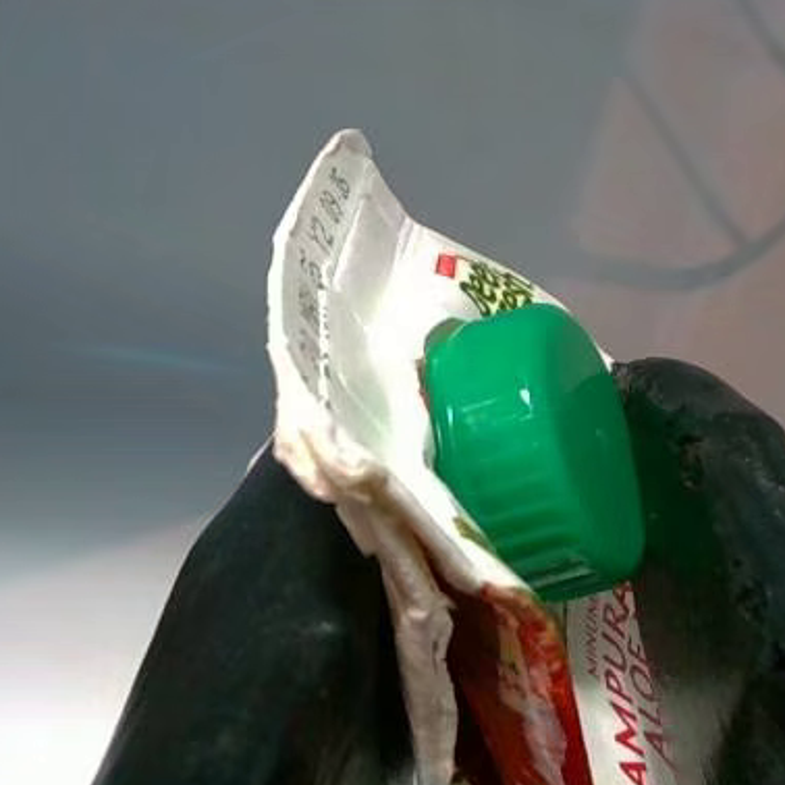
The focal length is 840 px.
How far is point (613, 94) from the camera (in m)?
0.244
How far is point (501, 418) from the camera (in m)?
0.073
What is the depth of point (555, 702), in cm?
6.9
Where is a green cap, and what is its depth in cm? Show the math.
Location: (532, 435)
Opposite edges: (499, 314), (566, 599)
Span in the image = sqrt((566 - 499)^2 + (599 - 314)^2) = 293 px
Actual span ≈ 2.7 cm
Distance from the camera = focal length * actual span / span in the image = 840 * 2.7 / 293 = 7.7 cm
